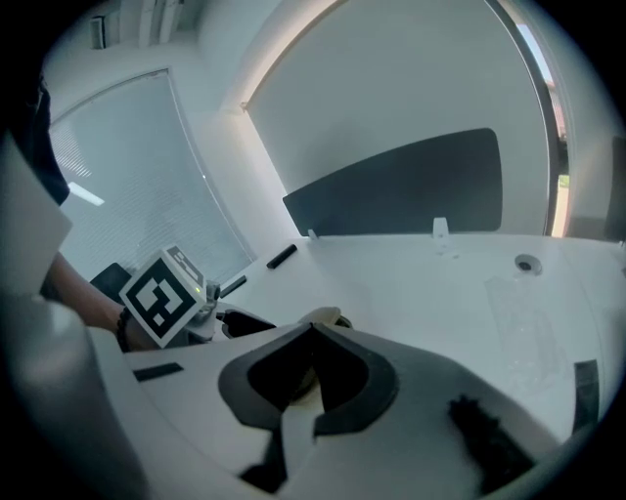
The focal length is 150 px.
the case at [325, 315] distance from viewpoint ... 205 millimeters
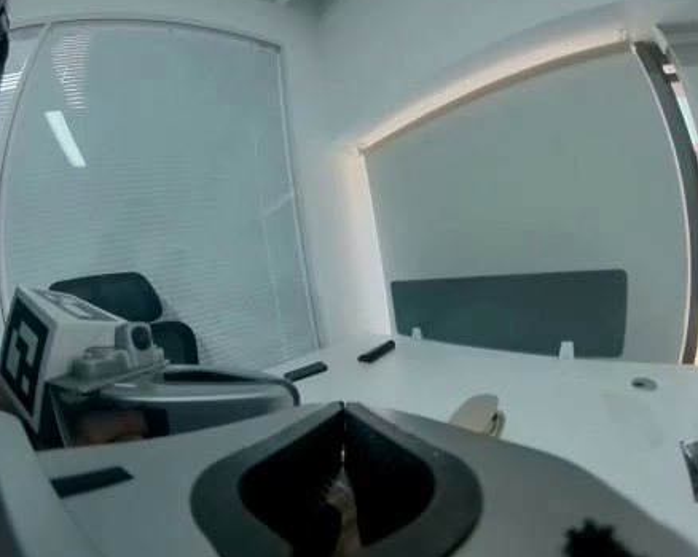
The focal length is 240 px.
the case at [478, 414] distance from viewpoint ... 356 millimeters
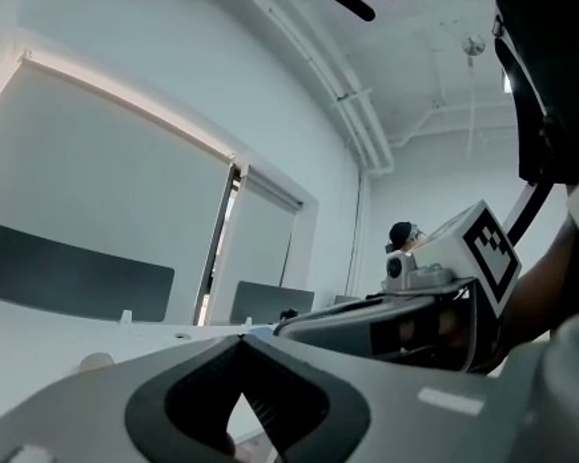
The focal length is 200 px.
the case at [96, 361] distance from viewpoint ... 227 millimeters
